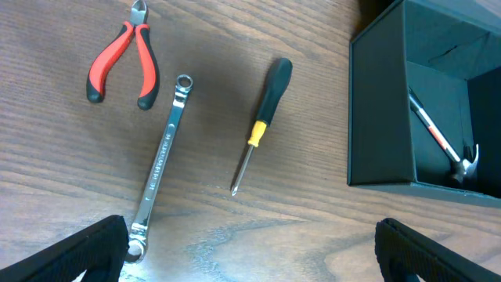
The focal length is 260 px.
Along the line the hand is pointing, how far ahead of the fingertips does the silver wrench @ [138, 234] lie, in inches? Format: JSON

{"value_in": 3.1}

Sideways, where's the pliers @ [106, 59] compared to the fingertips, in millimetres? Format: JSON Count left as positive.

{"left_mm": 126}

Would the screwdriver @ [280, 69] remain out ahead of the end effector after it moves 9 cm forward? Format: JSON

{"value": true}

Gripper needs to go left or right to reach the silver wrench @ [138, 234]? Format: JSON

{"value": "left"}

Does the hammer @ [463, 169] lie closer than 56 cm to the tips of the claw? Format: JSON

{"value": true}

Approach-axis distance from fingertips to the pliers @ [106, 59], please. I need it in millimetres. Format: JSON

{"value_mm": 158}

